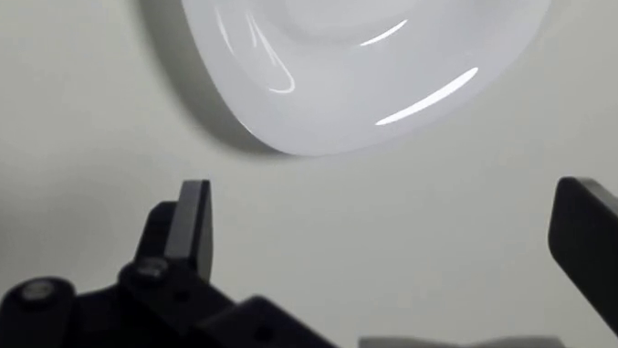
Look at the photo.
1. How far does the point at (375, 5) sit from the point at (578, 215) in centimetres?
21.4 centimetres
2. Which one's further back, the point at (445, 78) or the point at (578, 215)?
The point at (445, 78)
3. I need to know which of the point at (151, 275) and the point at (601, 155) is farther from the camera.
The point at (601, 155)
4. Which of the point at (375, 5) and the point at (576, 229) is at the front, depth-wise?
The point at (576, 229)
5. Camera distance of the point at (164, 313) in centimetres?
10.3 centimetres
